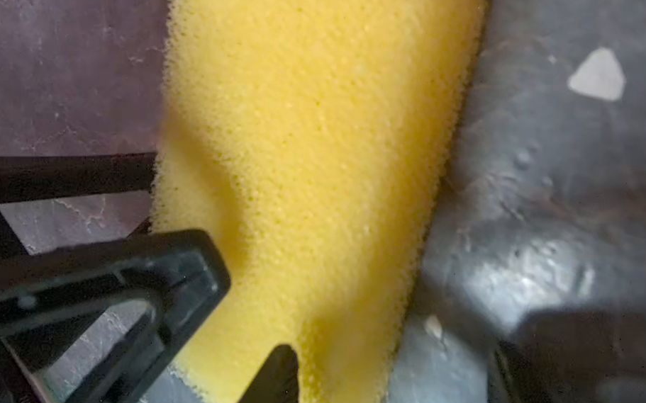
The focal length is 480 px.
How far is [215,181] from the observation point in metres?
0.122

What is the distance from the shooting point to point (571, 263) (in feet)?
0.288

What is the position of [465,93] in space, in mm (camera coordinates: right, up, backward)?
(30, 21, -94)

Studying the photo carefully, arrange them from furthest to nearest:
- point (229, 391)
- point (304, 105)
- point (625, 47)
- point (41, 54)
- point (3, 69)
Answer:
point (3, 69), point (41, 54), point (229, 391), point (304, 105), point (625, 47)

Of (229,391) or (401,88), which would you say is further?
(229,391)

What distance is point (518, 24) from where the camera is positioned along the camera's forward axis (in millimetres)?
83

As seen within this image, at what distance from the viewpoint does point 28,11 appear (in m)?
0.257

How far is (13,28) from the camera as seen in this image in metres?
0.275

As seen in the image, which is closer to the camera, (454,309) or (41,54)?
(454,309)

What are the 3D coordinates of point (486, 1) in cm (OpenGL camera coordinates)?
(3.2, 3.7, -8.6)

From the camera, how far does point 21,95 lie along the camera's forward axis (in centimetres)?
28.2

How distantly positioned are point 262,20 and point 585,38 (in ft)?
0.213

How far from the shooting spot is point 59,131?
0.252 meters

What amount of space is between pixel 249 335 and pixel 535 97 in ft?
0.267

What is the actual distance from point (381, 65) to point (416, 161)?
19 millimetres

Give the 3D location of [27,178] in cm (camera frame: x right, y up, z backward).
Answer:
(-8.2, 0.8, -14.9)

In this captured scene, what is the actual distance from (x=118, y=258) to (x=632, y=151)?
0.313 feet

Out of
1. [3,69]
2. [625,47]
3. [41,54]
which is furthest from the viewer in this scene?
[3,69]

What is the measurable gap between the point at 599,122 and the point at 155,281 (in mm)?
90

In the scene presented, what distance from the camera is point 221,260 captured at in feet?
0.359

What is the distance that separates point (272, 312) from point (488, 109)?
0.205 ft

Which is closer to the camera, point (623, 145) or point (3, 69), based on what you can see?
point (623, 145)

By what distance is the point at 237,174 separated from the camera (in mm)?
116
